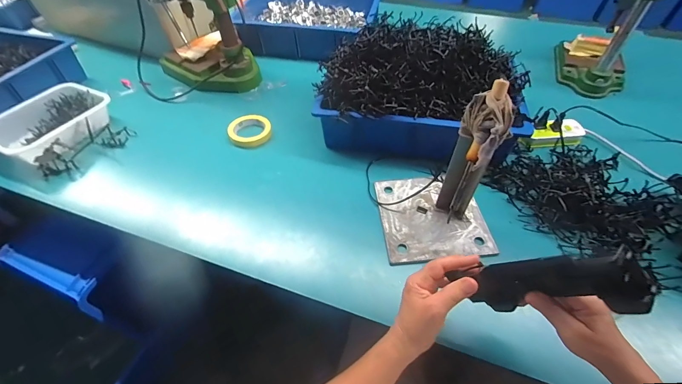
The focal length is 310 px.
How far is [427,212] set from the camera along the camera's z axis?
62.7cm

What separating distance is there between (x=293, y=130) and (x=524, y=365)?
65.1cm

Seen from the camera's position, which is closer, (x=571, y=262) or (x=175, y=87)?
(x=571, y=262)

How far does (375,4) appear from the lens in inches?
42.38

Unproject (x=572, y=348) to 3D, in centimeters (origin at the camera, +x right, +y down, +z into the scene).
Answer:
(26.7, 18.1, 36.2)

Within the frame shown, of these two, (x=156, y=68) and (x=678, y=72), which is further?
(x=678, y=72)

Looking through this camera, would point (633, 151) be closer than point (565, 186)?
No

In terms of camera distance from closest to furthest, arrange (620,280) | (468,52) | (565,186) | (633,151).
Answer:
(620,280) < (565,186) < (468,52) < (633,151)

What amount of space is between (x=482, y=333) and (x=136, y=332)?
89.5cm

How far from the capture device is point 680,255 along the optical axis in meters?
0.533

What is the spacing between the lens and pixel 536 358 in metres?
0.443

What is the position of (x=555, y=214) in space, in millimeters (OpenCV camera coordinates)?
(406, 42, 594)

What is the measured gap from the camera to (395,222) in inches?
24.12

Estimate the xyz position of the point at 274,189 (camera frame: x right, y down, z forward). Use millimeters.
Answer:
(-149, -5, 705)

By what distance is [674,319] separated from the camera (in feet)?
1.575

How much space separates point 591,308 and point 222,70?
94.4 cm

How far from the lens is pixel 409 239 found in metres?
0.589

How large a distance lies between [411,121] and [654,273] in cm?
49.8

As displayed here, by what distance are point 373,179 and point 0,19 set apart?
57.24 inches

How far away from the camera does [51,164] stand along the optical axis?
697mm

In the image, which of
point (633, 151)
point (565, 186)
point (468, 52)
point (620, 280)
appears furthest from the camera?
point (633, 151)

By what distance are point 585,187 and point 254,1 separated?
115.2cm

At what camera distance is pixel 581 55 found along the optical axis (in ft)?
3.029
